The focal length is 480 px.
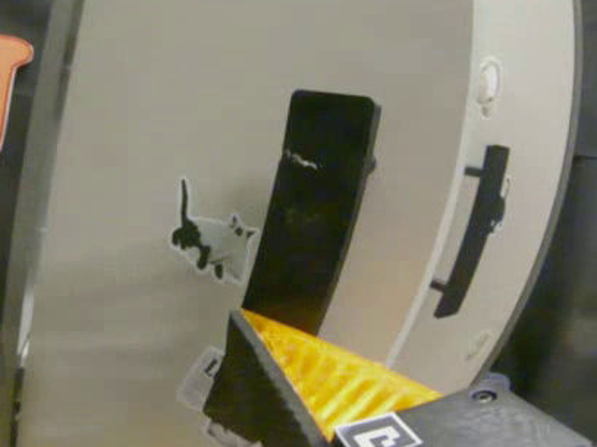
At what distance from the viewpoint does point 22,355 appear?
32.8cm

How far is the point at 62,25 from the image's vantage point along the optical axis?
254 millimetres

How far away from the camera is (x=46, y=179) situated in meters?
0.284

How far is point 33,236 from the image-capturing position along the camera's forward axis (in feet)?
0.969

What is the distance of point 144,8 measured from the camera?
8.88 inches

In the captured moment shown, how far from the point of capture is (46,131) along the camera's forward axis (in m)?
0.274

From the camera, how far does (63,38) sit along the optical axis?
0.839ft

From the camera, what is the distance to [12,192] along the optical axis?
0.724 metres
